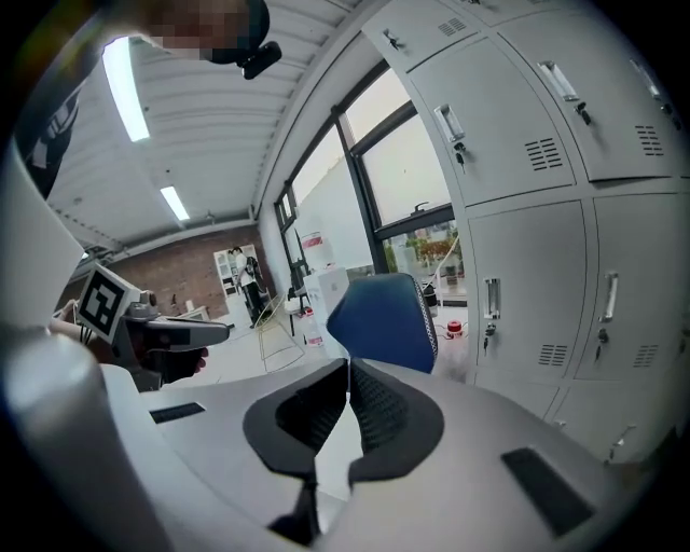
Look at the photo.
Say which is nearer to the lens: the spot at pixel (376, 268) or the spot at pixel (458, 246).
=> the spot at pixel (458, 246)
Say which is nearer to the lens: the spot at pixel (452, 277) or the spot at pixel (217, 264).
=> the spot at pixel (452, 277)
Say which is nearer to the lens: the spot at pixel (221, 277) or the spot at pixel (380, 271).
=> the spot at pixel (380, 271)
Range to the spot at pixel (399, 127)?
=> 3.3 ft
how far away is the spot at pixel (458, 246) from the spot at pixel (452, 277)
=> 0.9 ft
